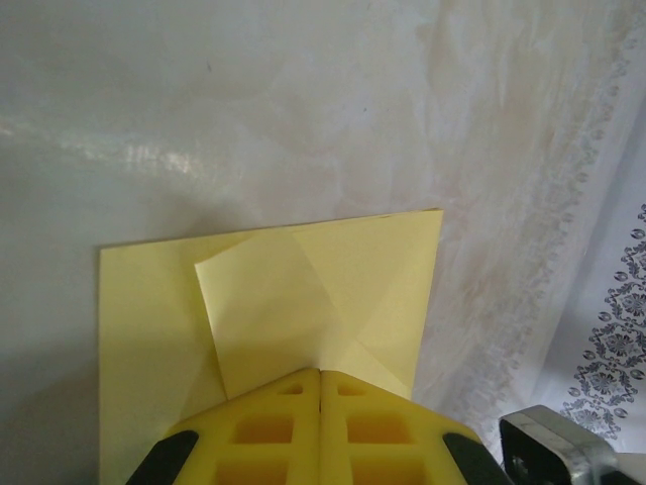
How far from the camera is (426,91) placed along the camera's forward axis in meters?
0.093

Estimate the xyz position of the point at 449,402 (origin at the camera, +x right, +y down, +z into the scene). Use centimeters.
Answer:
(6.9, 8.1, 20.3)

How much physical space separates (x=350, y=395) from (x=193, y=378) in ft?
0.101

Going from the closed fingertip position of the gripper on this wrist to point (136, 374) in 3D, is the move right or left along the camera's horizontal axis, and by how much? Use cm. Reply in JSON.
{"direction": "left", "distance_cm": 2.7}

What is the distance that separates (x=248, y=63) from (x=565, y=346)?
2.148 feet

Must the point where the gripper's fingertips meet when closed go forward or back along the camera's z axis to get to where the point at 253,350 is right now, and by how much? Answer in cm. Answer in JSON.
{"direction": "back", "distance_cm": 1.8}

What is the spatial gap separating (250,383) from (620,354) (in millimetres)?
630

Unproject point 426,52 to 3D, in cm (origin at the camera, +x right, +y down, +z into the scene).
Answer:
(2.5, -4.3, 8.9)

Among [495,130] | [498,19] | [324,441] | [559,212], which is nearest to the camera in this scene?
[324,441]

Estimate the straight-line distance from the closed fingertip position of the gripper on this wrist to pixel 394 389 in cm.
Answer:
5.0

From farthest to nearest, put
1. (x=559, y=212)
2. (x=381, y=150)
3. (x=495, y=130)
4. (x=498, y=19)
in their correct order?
(x=559, y=212) > (x=495, y=130) > (x=498, y=19) > (x=381, y=150)

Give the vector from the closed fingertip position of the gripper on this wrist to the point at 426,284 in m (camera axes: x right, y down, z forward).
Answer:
(0.035, -0.022, 0.034)

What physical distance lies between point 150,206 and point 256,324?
3.2 cm

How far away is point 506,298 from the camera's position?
0.229m

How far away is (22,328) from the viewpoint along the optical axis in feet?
0.146

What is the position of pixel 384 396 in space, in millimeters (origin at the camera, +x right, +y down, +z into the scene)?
(13, 29, 77)

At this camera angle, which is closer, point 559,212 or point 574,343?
point 559,212

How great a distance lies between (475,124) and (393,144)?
0.046 meters

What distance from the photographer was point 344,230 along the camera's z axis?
86mm

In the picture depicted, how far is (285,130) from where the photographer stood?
0.065m

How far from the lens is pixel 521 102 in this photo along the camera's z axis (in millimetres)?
145

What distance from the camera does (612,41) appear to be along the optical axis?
0.762 ft

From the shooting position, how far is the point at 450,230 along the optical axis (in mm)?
131

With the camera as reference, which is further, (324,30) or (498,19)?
(498,19)

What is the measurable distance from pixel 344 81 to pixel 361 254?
0.039 metres

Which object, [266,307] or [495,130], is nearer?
[266,307]

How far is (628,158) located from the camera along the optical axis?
1.667 ft
